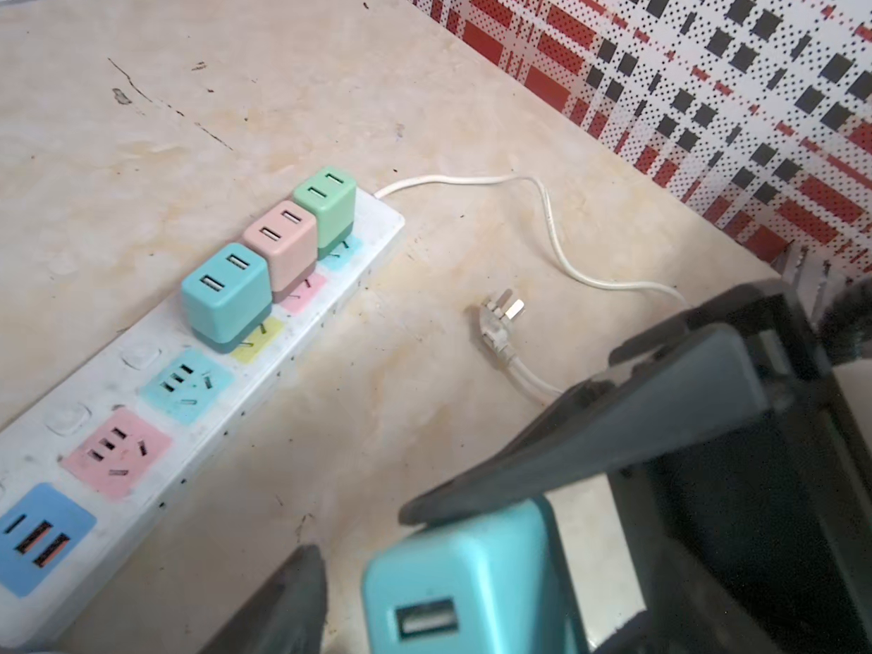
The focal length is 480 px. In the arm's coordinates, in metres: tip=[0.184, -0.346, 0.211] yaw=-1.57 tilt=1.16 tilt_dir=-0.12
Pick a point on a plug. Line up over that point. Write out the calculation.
Plug: pixel (475, 621)
Spot straight below the gripper: (483, 575)
Offset right in the image ~ -0.005 m
Offset up in the image ~ -0.009 m
Image right, in the arm's axes = (cos(yaw), sin(yaw)) = (cos(-1.57), sin(-1.57)) = (0.001, -1.000)
Image up, in the arm's axes = (-sin(yaw), cos(yaw)) = (1.000, 0.001)
Move = offset right * image right + offset up * image up = -0.005 * (0.001, -1.000) + (-0.009) * (1.000, 0.001) = (-0.009, 0.005) m
New position = tip + move = (0.184, -0.346) + (-0.009, 0.005) = (0.175, -0.341) m
Length of the move = sqrt((-0.009)**2 + 0.005**2) = 0.010 m
Lined up already (within 0.02 m)? 0.010 < 0.02, so yes
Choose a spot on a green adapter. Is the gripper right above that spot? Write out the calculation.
Green adapter: pixel (324, 196)
Spot straight below the gripper: (483, 575)
Offset right in the image ~ -0.072 m
Offset up in the image ~ 0.222 m
Image right, in the arm's axes = (cos(yaw), sin(yaw)) = (cos(-1.57), sin(-1.57)) = (0.001, -1.000)
Image up, in the arm's axes = (-sin(yaw), cos(yaw)) = (1.000, 0.001)
Move = offset right * image right + offset up * image up = -0.072 * (0.001, -1.000) + 0.222 * (1.000, 0.001) = (0.222, 0.072) m
New position = tip + move = (0.184, -0.346) + (0.222, 0.072) = (0.406, -0.274) m
Length of the move = sqrt(0.222**2 + 0.072**2) = 0.233 m
Lined up (within 0.02 m)? 0.233 >= 0.02, so no
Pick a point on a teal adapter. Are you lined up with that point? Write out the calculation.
Teal adapter: pixel (226, 292)
Spot straight below the gripper: (483, 575)
Offset right in the image ~ -0.106 m
Offset up in the image ~ 0.142 m
Image right, in the arm's axes = (cos(yaw), sin(yaw)) = (cos(-1.57), sin(-1.57)) = (0.001, -1.000)
Image up, in the arm's axes = (-sin(yaw), cos(yaw)) = (1.000, 0.001)
Move = offset right * image right + offset up * image up = -0.106 * (0.001, -1.000) + 0.142 * (1.000, 0.001) = (0.142, 0.106) m
New position = tip + move = (0.184, -0.346) + (0.142, 0.106) = (0.326, -0.240) m
Length of the move = sqrt(0.142**2 + 0.106**2) = 0.177 m
Lined up (within 0.02 m)? 0.177 >= 0.02, so no
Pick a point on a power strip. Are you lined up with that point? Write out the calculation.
Power strip: pixel (26, 460)
Spot straight below the gripper: (483, 575)
Offset right in the image ~ -0.177 m
Offset up in the image ~ 0.069 m
Image right, in the arm's axes = (cos(yaw), sin(yaw)) = (cos(-1.57), sin(-1.57)) = (0.001, -1.000)
Image up, in the arm's axes = (-sin(yaw), cos(yaw)) = (1.000, 0.001)
Move = offset right * image right + offset up * image up = -0.177 * (0.001, -1.000) + 0.069 * (1.000, 0.001) = (0.069, 0.177) m
New position = tip + move = (0.184, -0.346) + (0.069, 0.177) = (0.253, -0.169) m
Length of the move = sqrt(0.069**2 + 0.177**2) = 0.190 m
Lined up (within 0.02 m)? 0.190 >= 0.02, so no
